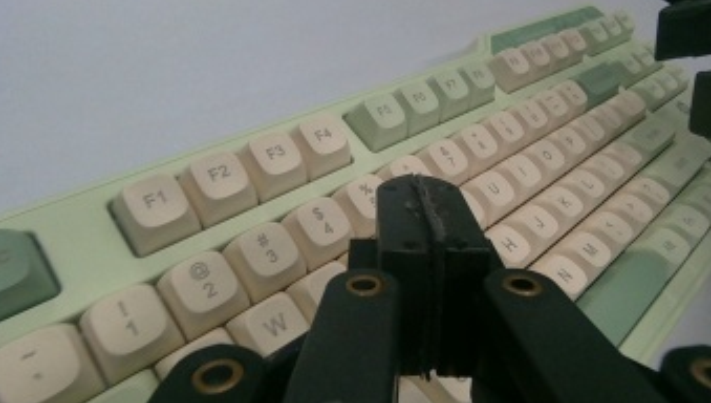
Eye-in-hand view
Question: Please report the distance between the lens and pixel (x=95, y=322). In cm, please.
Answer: Pixel (x=95, y=322) sits about 10.2 cm away.

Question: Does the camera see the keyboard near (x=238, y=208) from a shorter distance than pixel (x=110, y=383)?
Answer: no

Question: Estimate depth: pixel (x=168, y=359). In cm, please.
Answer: I'd say 10.5 cm.

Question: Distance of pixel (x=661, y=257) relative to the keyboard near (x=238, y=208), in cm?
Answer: 15.6 cm

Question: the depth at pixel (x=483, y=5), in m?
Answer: I'd estimate 0.329 m.

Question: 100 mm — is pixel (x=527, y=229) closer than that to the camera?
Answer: no

